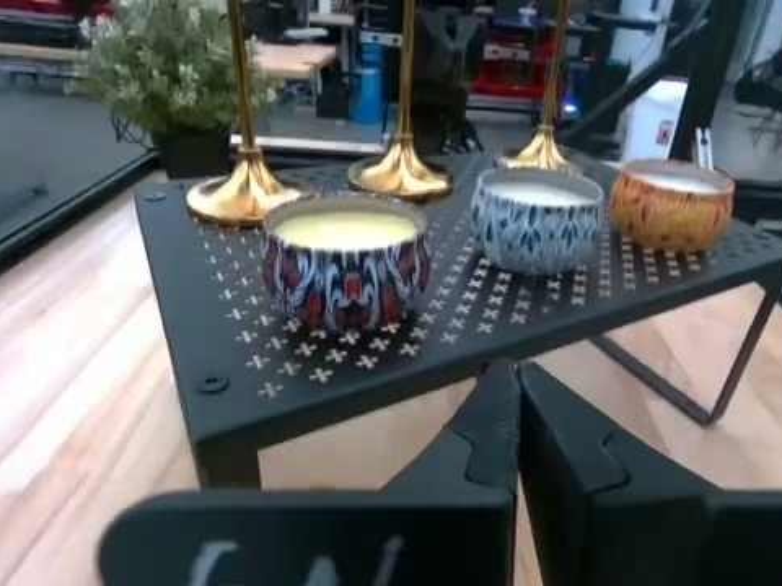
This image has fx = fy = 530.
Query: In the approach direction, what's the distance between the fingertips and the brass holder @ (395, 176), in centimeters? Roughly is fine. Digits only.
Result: 22
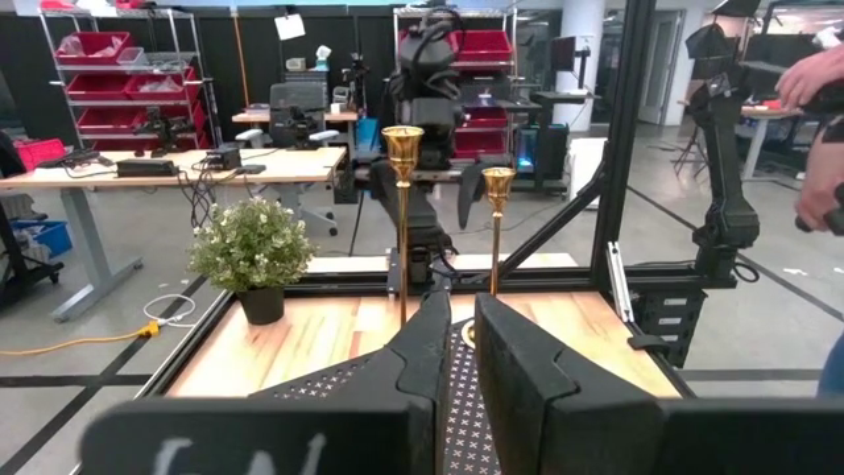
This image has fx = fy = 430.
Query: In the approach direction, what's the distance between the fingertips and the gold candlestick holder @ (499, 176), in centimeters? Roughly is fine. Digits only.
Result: 39
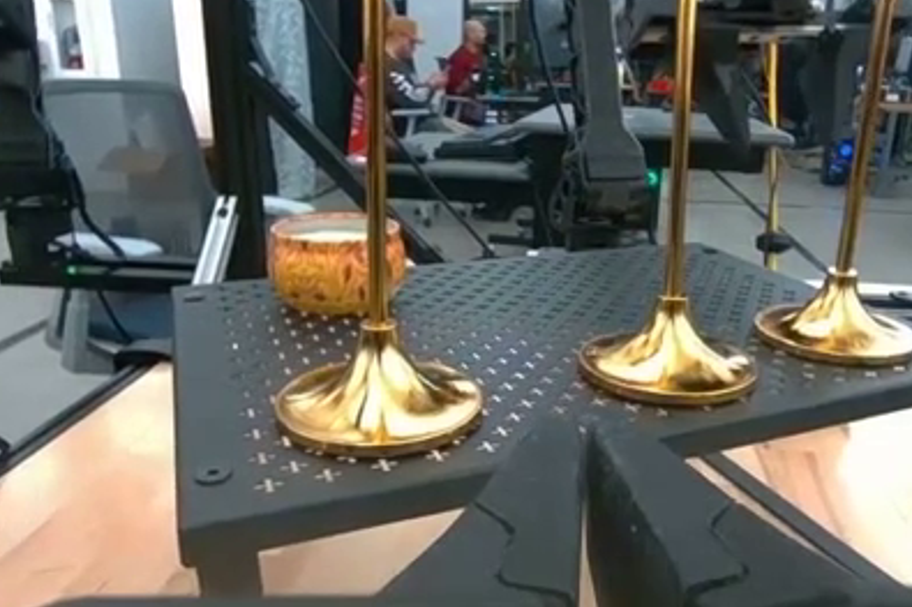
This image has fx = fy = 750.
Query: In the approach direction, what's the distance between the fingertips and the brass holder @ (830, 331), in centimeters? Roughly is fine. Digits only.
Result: 19
